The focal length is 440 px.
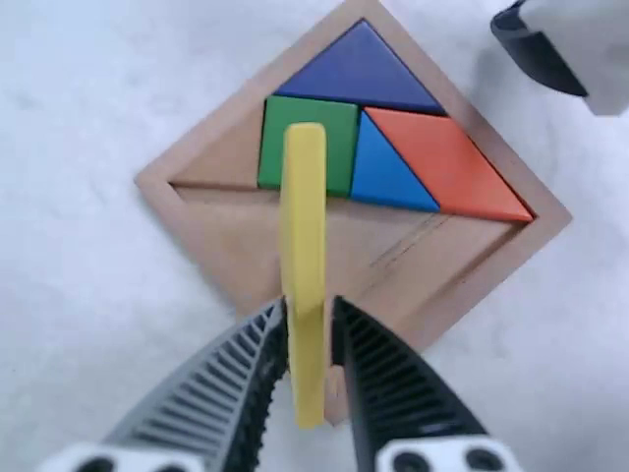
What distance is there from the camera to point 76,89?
0.18 meters

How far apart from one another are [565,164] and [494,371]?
0.273 feet

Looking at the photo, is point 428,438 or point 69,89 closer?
point 428,438

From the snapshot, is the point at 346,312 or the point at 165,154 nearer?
the point at 346,312

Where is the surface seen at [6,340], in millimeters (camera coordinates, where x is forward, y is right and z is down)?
(171, -119, 40)

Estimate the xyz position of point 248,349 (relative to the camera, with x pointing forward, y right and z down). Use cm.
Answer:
(10.4, -1.6, 2.7)

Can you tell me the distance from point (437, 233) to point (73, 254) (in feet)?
0.46

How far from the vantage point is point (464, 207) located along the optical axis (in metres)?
0.16

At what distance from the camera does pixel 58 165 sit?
0.18 m

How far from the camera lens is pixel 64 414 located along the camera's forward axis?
168 millimetres

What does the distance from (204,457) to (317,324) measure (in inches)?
1.88

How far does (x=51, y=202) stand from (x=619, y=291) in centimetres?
22.1

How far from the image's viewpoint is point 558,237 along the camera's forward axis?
0.17m

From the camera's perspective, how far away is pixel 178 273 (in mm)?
172

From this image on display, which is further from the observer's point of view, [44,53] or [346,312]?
[44,53]

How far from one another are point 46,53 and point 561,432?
0.818 feet

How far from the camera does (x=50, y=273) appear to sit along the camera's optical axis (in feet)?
0.57

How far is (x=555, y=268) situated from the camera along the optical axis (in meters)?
0.17

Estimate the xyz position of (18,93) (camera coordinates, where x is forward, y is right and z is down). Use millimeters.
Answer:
(183, -122, -58)

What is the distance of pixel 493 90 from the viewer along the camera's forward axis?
0.18m

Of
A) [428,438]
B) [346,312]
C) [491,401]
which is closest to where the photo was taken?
[428,438]

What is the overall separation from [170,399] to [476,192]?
0.13 m

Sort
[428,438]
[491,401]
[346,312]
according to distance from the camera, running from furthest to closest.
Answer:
1. [491,401]
2. [346,312]
3. [428,438]
